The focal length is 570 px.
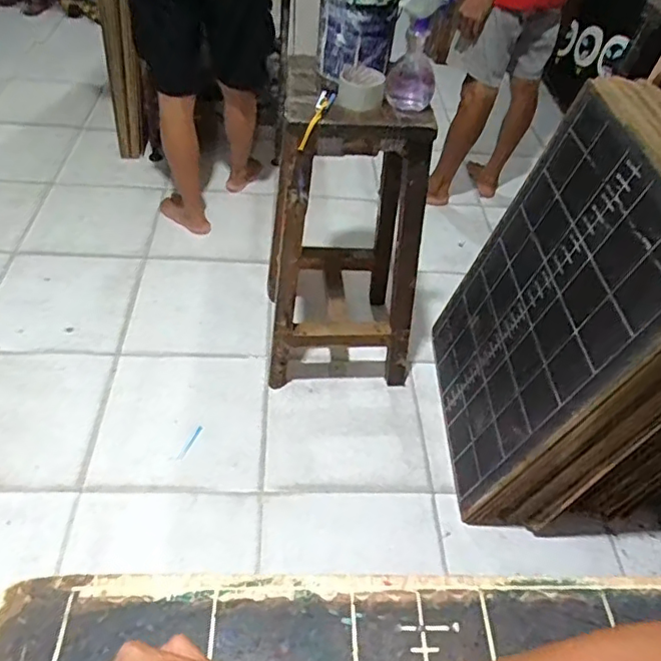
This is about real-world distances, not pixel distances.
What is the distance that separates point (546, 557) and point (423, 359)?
2.042 feet

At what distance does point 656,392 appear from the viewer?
0.981 metres

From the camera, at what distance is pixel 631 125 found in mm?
1040

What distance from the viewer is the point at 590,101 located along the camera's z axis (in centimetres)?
106.5

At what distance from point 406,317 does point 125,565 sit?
81.5 centimetres

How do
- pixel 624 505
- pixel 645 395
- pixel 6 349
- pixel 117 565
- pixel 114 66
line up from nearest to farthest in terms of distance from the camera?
pixel 645 395 → pixel 117 565 → pixel 624 505 → pixel 6 349 → pixel 114 66

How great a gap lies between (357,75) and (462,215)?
114.3 centimetres

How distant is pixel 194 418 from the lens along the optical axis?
142.8cm

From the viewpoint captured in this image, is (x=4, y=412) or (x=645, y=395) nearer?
(x=645, y=395)

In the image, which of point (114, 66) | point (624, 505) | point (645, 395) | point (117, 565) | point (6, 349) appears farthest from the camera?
point (114, 66)

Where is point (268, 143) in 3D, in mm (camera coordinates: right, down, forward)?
(-252, -764, 2313)

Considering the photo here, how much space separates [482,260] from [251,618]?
122.5cm

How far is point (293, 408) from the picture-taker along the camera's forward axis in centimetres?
149.5

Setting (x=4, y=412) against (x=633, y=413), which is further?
(x=4, y=412)

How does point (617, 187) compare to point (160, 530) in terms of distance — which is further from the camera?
point (160, 530)

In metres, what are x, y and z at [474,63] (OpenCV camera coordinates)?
(0.480, -0.892, 1.881)

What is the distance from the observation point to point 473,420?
1.343 m

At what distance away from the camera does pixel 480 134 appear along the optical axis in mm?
2204

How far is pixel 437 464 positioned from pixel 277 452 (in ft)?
1.284

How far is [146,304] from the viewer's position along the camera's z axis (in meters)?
1.705

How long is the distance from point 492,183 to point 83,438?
1.840 metres

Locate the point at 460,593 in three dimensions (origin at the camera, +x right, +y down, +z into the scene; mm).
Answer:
(99, 201, 437)

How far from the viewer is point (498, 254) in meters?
1.416
